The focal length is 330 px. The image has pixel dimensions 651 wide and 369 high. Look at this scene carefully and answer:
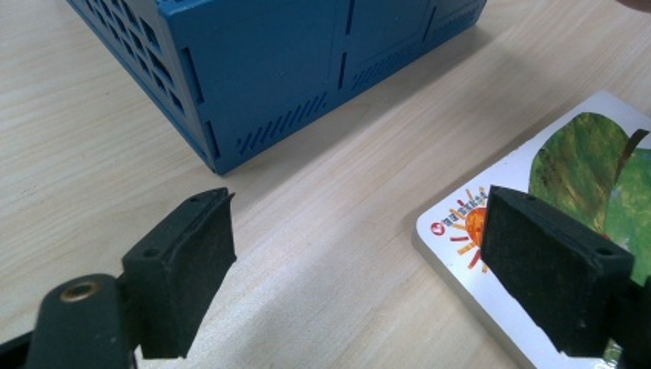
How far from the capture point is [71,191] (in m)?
0.165

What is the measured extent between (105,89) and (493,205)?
22.3cm

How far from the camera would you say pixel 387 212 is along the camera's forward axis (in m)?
0.174

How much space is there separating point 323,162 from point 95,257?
0.389 feet

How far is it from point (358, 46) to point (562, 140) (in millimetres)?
131

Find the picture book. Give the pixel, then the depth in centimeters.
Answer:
(584, 154), 19.0 centimeters

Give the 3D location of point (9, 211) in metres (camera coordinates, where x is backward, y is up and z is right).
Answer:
(-0.157, -0.013, -0.150)

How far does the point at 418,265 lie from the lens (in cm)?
16.0

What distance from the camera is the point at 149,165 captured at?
0.581 feet

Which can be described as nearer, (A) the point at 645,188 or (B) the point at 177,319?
(B) the point at 177,319

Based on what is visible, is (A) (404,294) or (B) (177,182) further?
(B) (177,182)

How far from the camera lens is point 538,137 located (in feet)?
0.637

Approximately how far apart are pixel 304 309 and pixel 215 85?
0.335ft

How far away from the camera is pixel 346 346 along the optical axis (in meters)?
0.138

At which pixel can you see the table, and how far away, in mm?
[92, 116], 192 mm

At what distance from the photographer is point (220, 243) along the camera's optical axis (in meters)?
0.089

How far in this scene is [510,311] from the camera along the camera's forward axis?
142 mm

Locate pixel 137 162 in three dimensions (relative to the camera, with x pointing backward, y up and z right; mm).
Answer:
(-178, 12, -101)

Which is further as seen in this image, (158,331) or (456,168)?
(456,168)
